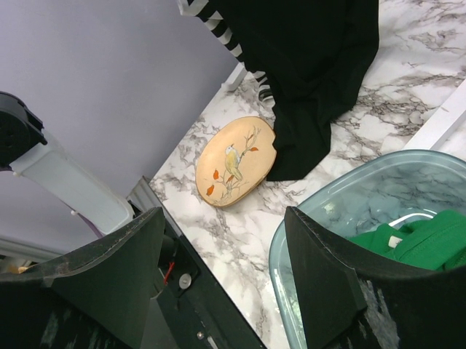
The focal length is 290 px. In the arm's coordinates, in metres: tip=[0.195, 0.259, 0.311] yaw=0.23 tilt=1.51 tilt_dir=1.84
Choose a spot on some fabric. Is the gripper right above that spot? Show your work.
Fabric: pixel (432, 243)
Where the gripper would land: (373, 306)
Error right in the image ≈ 0.085 m
Error up in the image ≈ 0.023 m
Image right, in the arm's axes = (cos(yaw), sin(yaw)) = (cos(0.23), sin(0.23)) = (0.974, 0.228)
Image up, in the arm's axes = (-sin(yaw), cos(yaw)) = (-0.228, 0.974)
Move = error right × image right + error up × image up = 0.085 × (0.974, 0.228) + 0.023 × (-0.228, 0.974) = (0.078, 0.042) m
New position = tip + move = (0.195, 0.259) + (0.078, 0.042) = (0.273, 0.301) m
Distance to move = √(0.078² + 0.042²) = 0.089 m
Lined up (within 0.02 m)? 0.089 ≥ 0.02, so no
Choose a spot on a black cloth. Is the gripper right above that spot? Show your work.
Black cloth: pixel (314, 47)
Where the gripper would land: (373, 306)
Error right in the image ≈ 0.042 m (measured parallel to the ground, though from here the point appears left of the landing spot)
Error up in the image ≈ 0.370 m
Image right, in the arm's axes = (cos(yaw), sin(yaw)) = (cos(0.23), sin(0.23)) = (0.974, 0.228)
Image up, in the arm's axes = (-sin(yaw), cos(yaw)) = (-0.228, 0.974)
Move = error right × image right + error up × image up = 0.042 × (0.974, 0.228) + 0.370 × (-0.228, 0.974) = (-0.043, 0.370) m
New position = tip + move = (0.195, 0.259) + (-0.043, 0.370) = (0.152, 0.629) m
Distance to move = √((-0.043)² + 0.370²) = 0.372 m
Lined up (within 0.02 m)? 0.372 ≥ 0.02, so no
